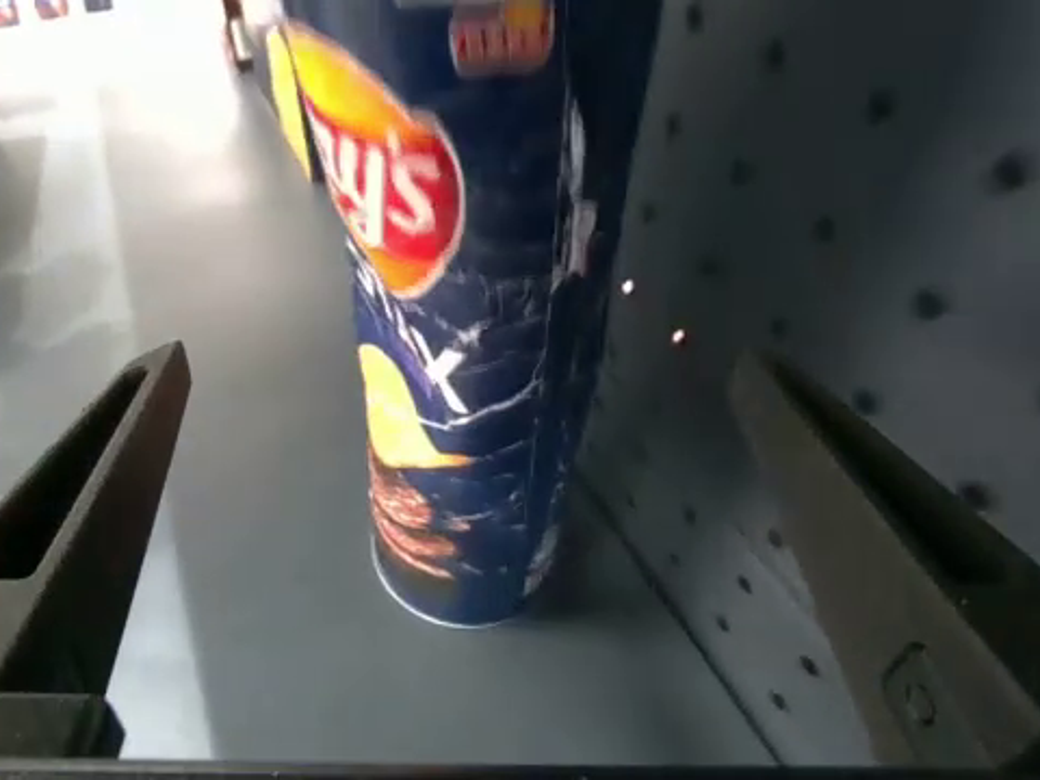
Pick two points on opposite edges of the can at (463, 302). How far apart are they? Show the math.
True size ≈ 5.4 cm
Edges: (355, 317), (608, 283)
Size in pixels = √((608 − 355)² + (317 − 283)²) = 255 px
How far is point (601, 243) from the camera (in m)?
0.137
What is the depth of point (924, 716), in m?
0.076
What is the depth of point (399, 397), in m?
0.160
